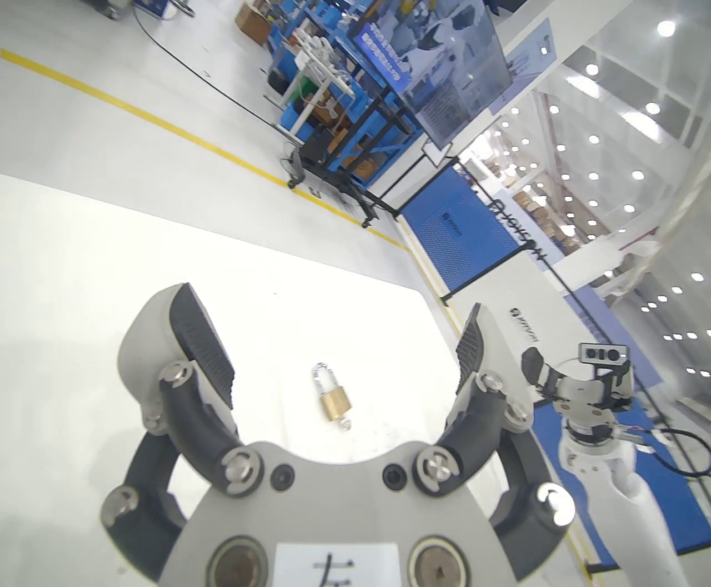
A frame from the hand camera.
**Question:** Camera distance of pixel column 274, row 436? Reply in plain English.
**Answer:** Pixel column 274, row 436 has a depth from the camera of 0.29 m.

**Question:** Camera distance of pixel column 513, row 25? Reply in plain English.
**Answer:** Pixel column 513, row 25 has a depth from the camera of 2.34 m.

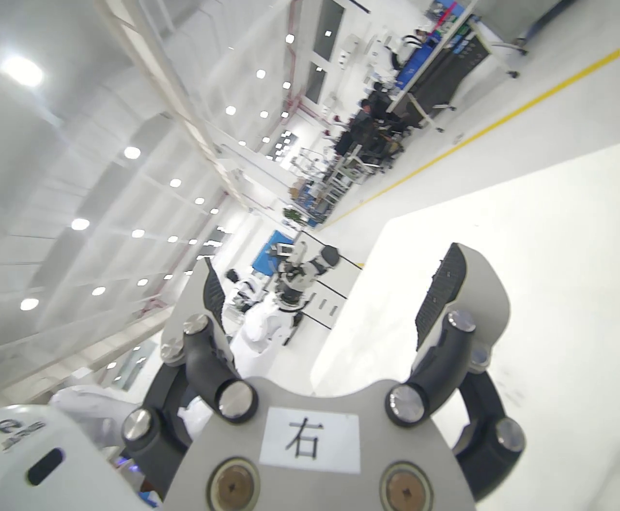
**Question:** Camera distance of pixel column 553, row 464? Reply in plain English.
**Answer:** Pixel column 553, row 464 has a depth from the camera of 0.18 m.

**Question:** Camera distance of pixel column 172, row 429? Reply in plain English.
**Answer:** Pixel column 172, row 429 has a depth from the camera of 0.08 m.

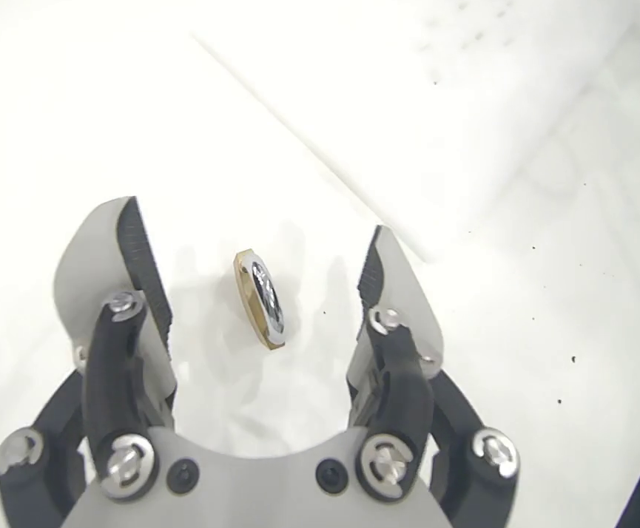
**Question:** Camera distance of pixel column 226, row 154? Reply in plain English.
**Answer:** Pixel column 226, row 154 has a depth from the camera of 0.19 m.

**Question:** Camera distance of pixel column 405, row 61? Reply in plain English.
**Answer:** Pixel column 405, row 61 has a depth from the camera of 0.22 m.

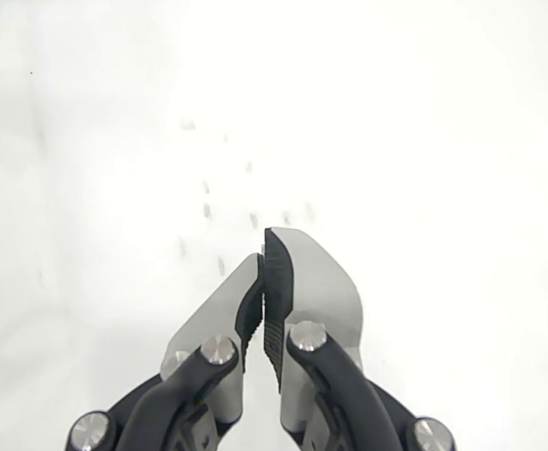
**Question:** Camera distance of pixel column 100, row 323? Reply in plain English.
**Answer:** Pixel column 100, row 323 has a depth from the camera of 0.17 m.

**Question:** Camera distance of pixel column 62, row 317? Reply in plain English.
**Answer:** Pixel column 62, row 317 has a depth from the camera of 0.17 m.

